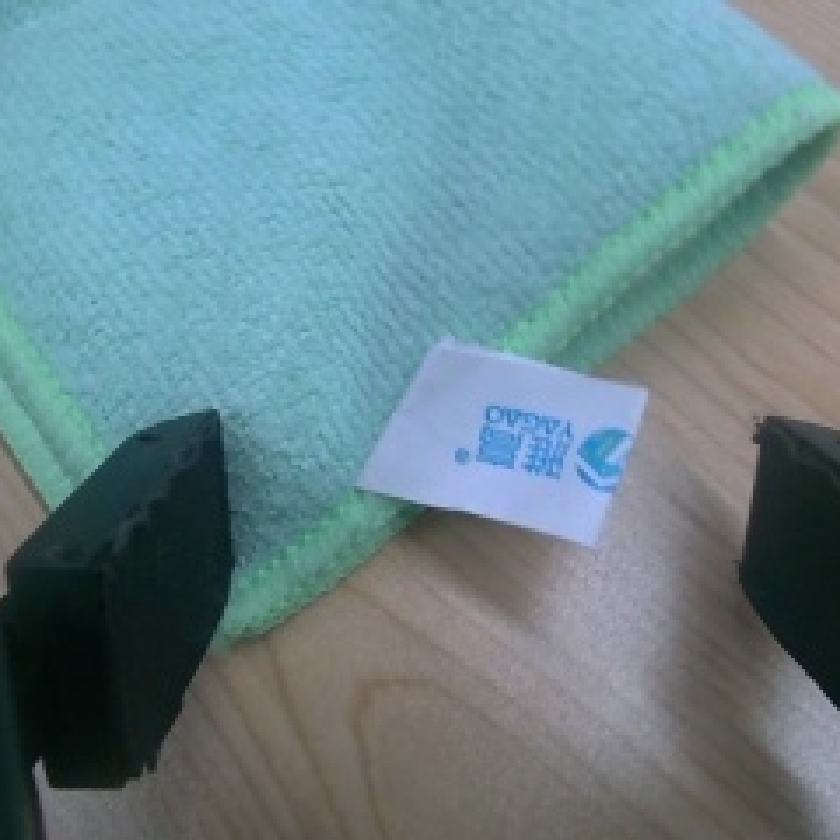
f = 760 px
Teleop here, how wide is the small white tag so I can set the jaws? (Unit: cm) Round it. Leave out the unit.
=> 2
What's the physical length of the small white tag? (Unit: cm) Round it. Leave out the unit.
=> 3
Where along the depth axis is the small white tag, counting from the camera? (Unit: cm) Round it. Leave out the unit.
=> 10
